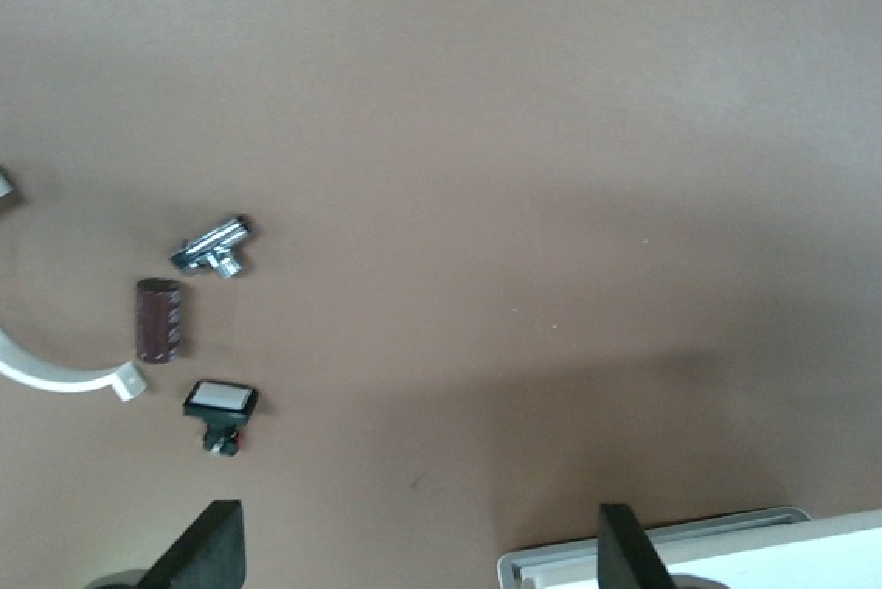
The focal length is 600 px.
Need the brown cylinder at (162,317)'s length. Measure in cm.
6.4 centimetres.

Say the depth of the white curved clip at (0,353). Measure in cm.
46.4 centimetres.

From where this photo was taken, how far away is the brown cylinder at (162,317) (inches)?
17.6 inches.

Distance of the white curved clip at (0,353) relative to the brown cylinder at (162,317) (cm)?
13.9 centimetres.

